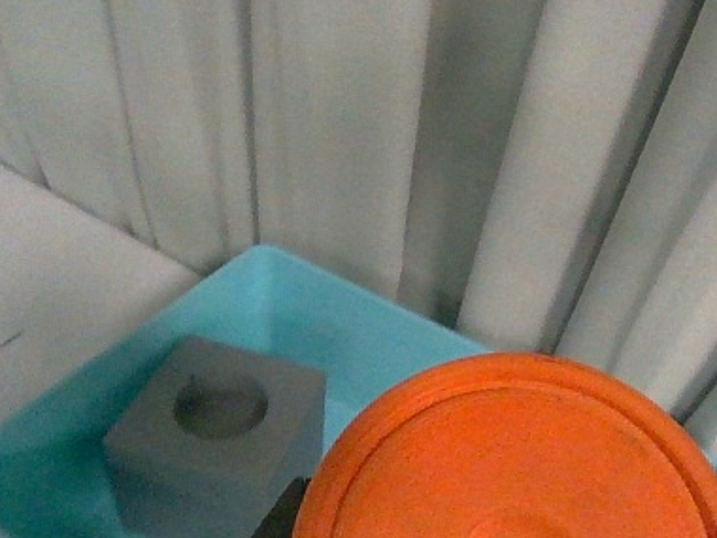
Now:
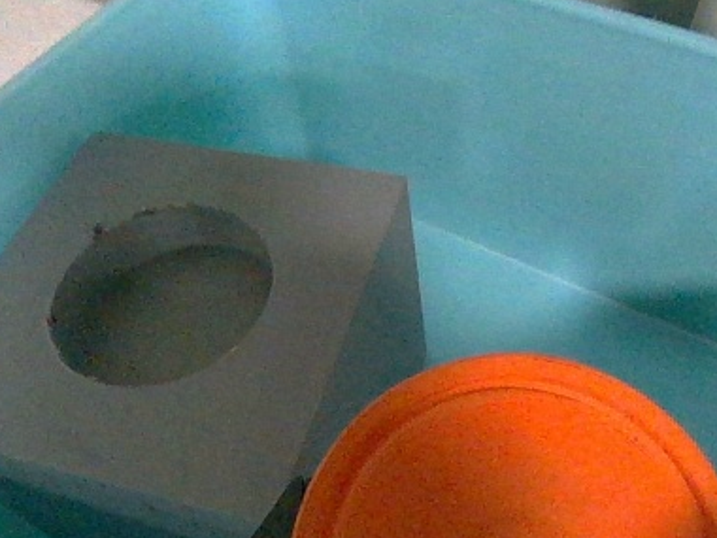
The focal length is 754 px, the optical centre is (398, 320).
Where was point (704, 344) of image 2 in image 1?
hidden
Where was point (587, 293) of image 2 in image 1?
hidden
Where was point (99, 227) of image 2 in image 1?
[193, 375]
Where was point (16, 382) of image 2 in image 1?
[160, 432]
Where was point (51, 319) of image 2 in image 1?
[173, 410]
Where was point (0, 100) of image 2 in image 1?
[157, 316]
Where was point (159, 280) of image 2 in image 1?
[215, 401]
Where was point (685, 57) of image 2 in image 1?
[446, 338]
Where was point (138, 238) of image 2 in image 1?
[207, 383]
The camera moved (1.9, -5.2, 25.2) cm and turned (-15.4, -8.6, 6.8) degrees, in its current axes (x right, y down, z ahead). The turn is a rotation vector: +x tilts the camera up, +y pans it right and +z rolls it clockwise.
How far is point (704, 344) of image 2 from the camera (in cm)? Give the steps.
In image 1: hidden, so can't triangulate
Estimated depth ≈ 24.9 cm
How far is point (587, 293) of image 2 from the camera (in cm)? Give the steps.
In image 1: hidden, so can't triangulate
Estimated depth ≈ 26.5 cm
